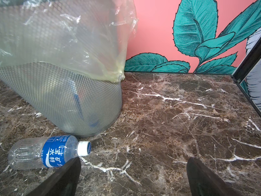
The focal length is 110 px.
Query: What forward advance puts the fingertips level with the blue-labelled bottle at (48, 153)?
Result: Approx. 9.9 centimeters
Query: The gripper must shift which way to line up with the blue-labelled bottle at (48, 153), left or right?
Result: Left
